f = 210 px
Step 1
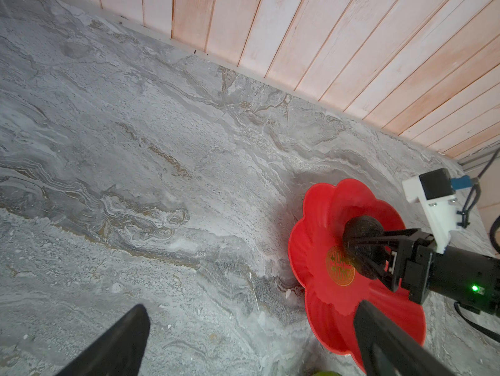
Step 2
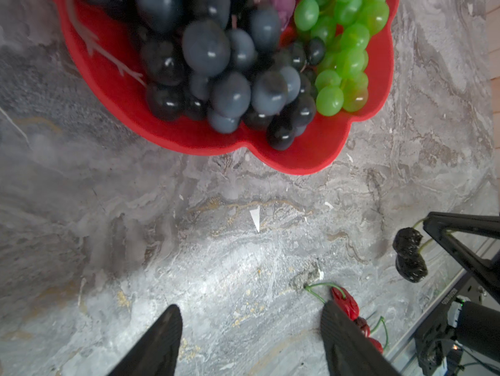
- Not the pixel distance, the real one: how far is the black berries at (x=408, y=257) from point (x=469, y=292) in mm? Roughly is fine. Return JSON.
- {"result_mm": 269}
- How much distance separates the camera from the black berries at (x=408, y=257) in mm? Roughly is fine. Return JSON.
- {"result_mm": 209}
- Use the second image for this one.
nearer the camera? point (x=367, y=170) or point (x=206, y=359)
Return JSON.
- {"result": "point (x=206, y=359)"}
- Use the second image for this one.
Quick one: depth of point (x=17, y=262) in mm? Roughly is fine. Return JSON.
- {"result_mm": 110}
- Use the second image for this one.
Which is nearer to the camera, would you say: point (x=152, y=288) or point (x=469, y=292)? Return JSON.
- {"result": "point (x=152, y=288)"}
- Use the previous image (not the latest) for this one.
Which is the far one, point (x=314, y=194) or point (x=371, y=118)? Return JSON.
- {"result": "point (x=371, y=118)"}
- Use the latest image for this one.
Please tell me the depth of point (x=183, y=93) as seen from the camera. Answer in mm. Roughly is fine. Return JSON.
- {"result_mm": 102}
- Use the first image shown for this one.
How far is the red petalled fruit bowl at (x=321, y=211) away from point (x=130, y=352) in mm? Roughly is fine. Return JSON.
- {"result_mm": 316}
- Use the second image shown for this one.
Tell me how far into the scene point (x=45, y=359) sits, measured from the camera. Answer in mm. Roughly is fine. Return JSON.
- {"result_mm": 115}
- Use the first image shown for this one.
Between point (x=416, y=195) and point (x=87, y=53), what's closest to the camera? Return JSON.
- {"result": "point (x=416, y=195)"}
